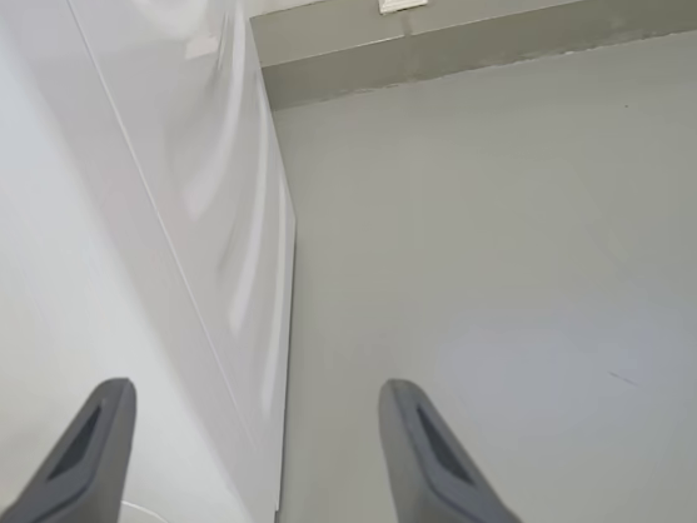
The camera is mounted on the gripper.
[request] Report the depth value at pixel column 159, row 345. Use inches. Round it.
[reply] About 11 inches from the camera.
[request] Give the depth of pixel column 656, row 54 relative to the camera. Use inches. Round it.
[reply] Roughly 35 inches.
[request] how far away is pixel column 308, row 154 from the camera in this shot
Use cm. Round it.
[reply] Estimated at 86 centimeters.
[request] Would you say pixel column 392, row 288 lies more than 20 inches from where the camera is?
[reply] Yes.
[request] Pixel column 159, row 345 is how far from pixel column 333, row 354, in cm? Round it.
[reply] Around 32 centimeters, point to point.
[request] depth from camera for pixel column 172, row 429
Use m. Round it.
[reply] Roughly 0.31 meters.
